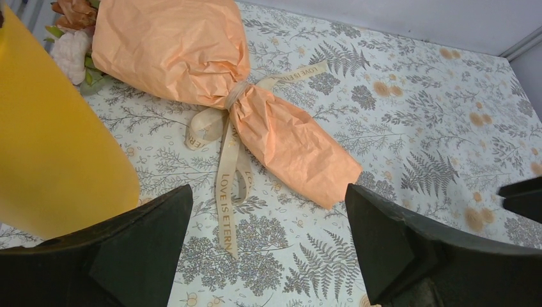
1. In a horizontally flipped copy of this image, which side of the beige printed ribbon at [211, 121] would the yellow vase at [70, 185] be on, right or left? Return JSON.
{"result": "right"}
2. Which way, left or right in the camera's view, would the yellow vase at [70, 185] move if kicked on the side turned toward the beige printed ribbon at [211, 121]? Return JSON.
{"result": "left"}
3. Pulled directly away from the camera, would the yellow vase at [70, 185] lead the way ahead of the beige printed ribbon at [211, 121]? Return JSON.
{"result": "no"}
